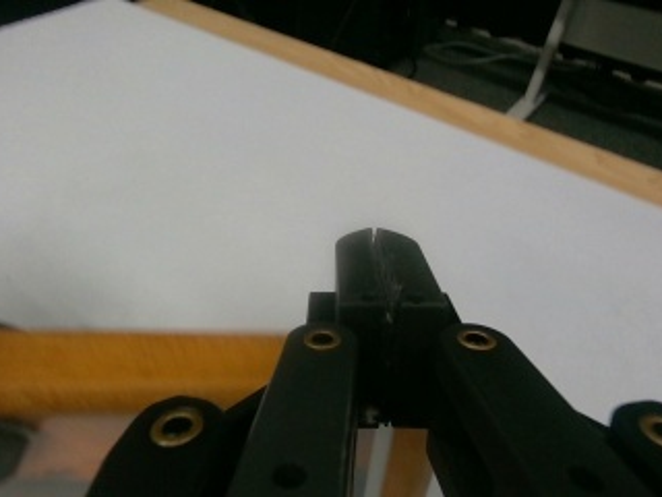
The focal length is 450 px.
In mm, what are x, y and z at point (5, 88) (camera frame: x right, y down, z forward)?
(-317, -156, 432)

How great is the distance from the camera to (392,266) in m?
0.09

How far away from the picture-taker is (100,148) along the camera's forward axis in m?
0.38

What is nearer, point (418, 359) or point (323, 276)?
point (418, 359)

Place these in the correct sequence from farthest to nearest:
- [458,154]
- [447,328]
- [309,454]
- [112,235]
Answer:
[458,154], [112,235], [447,328], [309,454]

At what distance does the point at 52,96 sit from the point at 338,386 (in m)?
0.48

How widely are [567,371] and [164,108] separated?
1.287 feet

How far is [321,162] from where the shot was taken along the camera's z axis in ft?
1.25

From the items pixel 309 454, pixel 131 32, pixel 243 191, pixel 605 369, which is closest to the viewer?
pixel 309 454

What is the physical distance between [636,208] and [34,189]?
472 mm

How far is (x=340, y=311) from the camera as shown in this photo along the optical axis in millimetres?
81

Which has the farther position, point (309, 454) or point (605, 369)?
point (605, 369)

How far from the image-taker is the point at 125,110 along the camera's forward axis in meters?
0.42

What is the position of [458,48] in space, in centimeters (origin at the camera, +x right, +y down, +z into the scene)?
(54.2, -85.0, 190.9)

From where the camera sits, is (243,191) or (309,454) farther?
(243,191)

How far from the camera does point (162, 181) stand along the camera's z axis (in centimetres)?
35.3

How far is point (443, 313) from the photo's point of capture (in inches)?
3.09

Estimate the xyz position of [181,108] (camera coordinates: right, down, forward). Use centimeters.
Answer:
(-14.2, -13.2, 42.3)

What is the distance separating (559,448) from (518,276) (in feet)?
0.90

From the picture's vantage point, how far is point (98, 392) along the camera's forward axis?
0.350 ft

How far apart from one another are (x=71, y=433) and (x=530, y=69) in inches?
81.51

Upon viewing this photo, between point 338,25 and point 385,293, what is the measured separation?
163.7 centimetres

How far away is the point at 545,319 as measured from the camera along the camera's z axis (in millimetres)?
283
